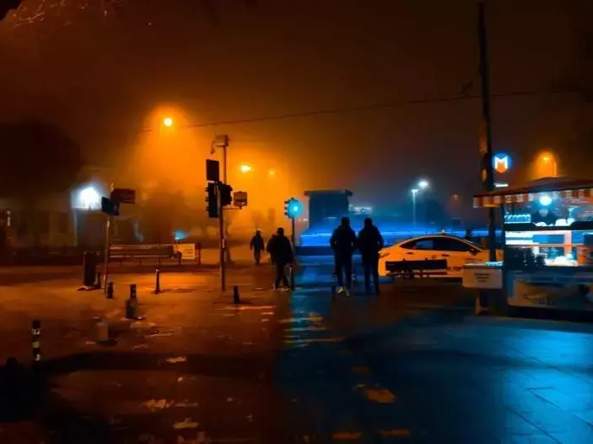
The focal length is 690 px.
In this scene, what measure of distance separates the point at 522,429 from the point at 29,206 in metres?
45.7

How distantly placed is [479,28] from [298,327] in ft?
32.3

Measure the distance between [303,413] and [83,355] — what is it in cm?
421

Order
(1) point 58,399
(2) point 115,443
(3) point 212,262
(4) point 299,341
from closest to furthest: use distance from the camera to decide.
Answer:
1. (2) point 115,443
2. (1) point 58,399
3. (4) point 299,341
4. (3) point 212,262

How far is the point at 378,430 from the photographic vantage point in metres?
5.71

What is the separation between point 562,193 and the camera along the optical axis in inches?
448

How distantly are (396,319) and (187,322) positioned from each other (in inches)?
147

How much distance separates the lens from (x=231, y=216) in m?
55.7

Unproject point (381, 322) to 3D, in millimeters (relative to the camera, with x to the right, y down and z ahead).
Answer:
(1441, 1720, 11779)

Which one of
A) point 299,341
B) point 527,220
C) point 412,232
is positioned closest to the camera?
point 299,341

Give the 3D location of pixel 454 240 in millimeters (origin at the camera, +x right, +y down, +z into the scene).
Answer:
(4827, 552, 21236)

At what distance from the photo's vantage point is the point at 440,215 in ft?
231

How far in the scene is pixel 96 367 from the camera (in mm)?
8470

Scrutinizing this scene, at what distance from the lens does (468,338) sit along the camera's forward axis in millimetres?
10096

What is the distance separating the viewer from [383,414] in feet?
20.2

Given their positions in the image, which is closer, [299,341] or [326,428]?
[326,428]

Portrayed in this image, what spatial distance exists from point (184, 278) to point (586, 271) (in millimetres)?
16321

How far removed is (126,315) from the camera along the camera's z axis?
13229 mm

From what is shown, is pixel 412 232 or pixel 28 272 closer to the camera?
pixel 28 272

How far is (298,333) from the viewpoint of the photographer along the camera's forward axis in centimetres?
1090

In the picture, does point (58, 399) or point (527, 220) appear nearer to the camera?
point (58, 399)

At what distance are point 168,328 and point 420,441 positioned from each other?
707 cm

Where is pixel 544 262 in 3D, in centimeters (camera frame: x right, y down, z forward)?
(424, 70, 1189)
